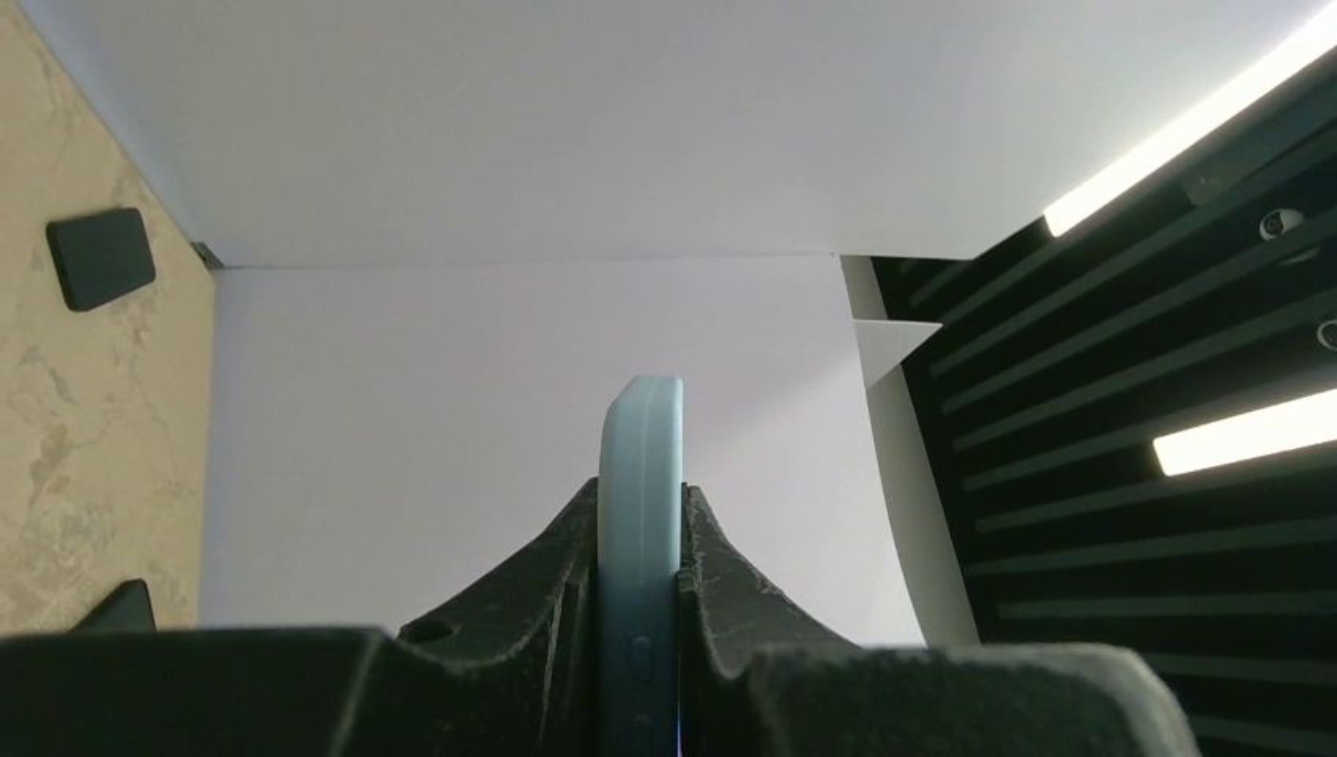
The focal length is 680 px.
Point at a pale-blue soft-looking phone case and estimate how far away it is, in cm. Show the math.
Location: (642, 425)
Endpoints: (598, 566), (678, 566)
Size in the image = 678 - 598 = 80 px
True size: about 1.2 cm
Depth = focal length * true size / size in the image = 680 * 1.2 / 80 = 10.2 cm
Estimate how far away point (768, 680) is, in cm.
3.3
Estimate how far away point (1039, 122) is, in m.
0.87
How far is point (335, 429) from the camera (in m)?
0.85
